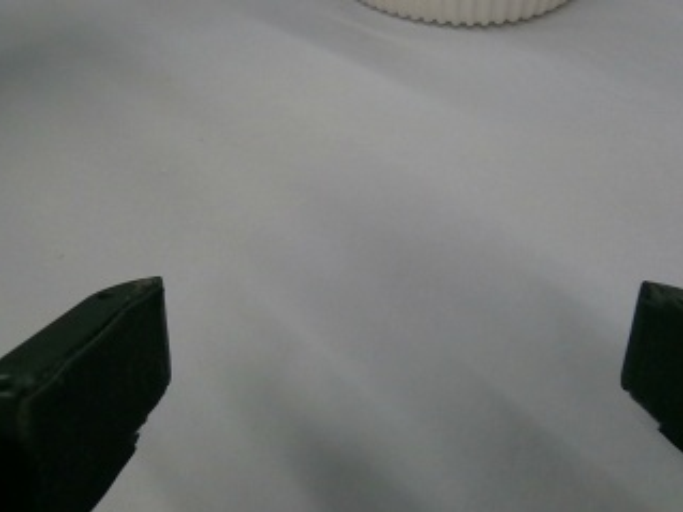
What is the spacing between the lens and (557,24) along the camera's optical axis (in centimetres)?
22.3

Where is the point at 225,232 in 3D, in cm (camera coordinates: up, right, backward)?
(0.9, -4.2, -17.0)

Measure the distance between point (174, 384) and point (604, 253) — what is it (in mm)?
136

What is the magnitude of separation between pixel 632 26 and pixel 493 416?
0.662 feet

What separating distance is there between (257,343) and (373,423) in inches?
1.66

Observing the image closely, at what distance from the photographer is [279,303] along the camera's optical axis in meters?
0.148

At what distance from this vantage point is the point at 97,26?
0.292 m

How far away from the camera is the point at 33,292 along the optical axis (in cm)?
16.6

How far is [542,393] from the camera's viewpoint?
119 millimetres

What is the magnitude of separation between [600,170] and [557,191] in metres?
0.019

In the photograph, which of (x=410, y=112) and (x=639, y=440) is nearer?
(x=639, y=440)

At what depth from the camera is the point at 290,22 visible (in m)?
0.258

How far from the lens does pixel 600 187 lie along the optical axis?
0.519ft

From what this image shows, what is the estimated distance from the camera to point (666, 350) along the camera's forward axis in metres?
0.078

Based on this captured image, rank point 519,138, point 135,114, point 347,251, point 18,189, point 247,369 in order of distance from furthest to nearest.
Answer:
point 135,114 > point 18,189 > point 519,138 > point 347,251 > point 247,369

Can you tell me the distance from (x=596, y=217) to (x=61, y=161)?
22.1 cm

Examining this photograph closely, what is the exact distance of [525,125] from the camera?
182 mm

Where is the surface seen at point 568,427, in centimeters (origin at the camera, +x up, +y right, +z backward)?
(-4.2, 5.6, -11.4)

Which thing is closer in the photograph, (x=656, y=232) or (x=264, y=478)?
(x=264, y=478)

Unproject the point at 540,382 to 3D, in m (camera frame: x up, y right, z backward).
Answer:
(-0.033, 0.052, -0.121)

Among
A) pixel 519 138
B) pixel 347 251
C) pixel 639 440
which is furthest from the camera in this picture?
pixel 519 138

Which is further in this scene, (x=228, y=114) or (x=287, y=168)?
(x=228, y=114)

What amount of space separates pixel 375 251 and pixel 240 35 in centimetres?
17.2
